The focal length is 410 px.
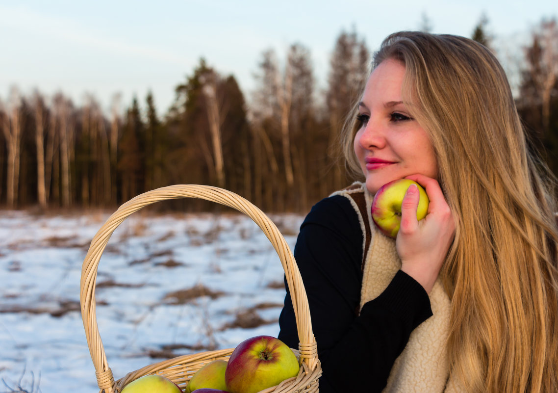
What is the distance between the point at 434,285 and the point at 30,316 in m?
3.42

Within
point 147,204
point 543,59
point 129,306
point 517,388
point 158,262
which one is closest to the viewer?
point 147,204

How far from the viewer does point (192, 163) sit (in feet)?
69.1

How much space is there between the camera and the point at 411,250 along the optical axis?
4.32ft

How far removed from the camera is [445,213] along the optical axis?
137cm

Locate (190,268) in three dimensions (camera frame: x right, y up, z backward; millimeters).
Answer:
(-1220, -982, -5555)

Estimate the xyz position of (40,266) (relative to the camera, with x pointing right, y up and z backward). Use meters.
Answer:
(-3.25, -0.95, -5.52)

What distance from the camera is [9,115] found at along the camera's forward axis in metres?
27.6

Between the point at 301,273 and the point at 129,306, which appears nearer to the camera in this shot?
the point at 301,273

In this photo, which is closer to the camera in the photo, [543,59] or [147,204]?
[147,204]

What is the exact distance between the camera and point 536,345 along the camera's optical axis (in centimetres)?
141

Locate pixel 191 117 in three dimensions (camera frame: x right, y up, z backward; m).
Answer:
(-4.60, 4.15, -21.42)

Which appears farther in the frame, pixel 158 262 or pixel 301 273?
pixel 158 262

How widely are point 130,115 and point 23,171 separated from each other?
9.43 metres

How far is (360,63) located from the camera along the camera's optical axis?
20703 mm

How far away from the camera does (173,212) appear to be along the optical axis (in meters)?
16.0

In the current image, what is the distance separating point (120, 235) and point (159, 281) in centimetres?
298

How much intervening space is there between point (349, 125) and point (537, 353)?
1.18 metres

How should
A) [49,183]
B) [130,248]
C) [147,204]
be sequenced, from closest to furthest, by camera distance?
[147,204] < [130,248] < [49,183]

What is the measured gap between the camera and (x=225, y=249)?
6.91 metres

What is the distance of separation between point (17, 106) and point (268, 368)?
3162cm

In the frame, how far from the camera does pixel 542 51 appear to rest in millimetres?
20203

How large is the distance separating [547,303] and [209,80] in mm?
20487
